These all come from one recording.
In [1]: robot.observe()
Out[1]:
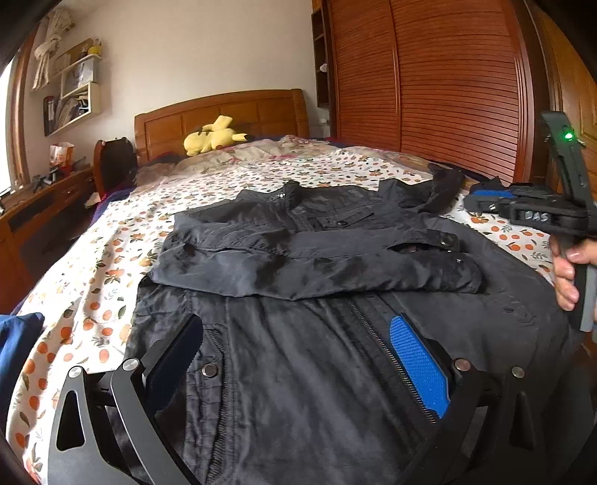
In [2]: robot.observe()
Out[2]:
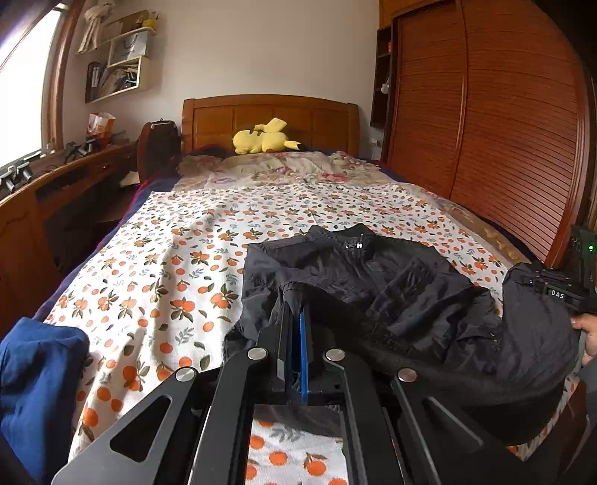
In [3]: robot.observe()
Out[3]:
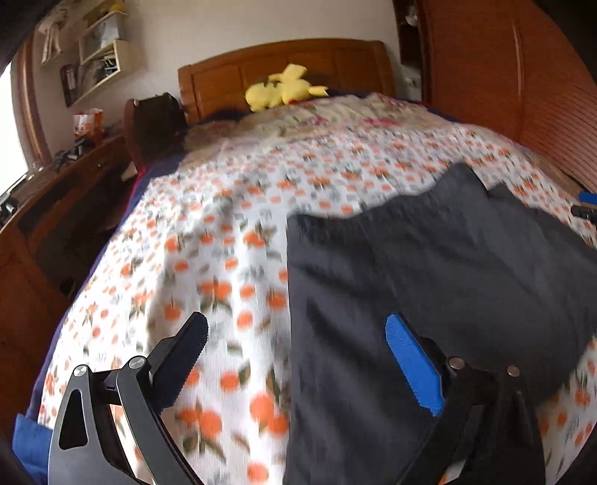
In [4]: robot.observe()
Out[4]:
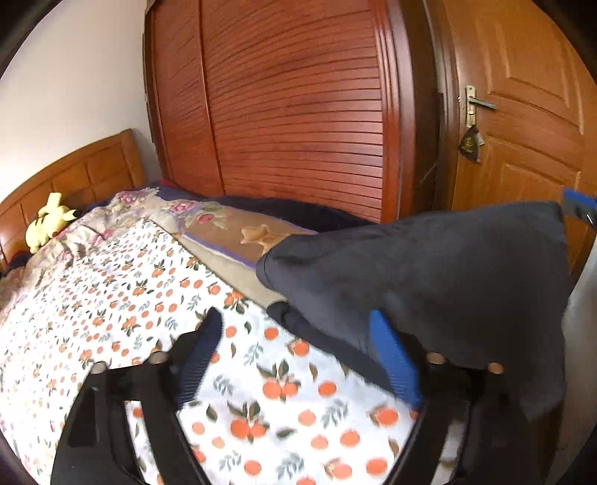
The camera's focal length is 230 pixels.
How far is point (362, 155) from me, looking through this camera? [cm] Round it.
46cm
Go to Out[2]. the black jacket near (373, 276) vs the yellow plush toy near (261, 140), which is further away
the yellow plush toy
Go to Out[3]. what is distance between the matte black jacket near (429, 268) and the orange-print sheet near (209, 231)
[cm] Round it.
33cm
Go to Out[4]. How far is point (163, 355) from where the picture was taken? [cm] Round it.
7cm
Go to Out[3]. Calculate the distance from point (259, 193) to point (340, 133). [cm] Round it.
48cm
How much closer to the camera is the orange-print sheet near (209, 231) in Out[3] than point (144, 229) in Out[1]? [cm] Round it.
15cm
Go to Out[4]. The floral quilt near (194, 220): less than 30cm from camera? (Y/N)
N
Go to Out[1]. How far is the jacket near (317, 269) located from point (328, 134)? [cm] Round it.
209cm
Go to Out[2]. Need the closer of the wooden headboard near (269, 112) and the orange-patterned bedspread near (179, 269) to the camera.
the orange-patterned bedspread
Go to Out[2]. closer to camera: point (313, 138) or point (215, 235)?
point (215, 235)
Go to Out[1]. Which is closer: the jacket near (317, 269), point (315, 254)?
the jacket near (317, 269)
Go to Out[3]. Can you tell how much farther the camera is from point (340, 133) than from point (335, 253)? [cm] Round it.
48cm
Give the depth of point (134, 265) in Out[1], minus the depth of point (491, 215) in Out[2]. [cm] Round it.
-42cm
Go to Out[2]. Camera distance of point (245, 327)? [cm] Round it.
32cm
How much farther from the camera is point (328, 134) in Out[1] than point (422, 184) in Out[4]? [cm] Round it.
149cm
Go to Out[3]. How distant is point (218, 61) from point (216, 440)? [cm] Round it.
177cm
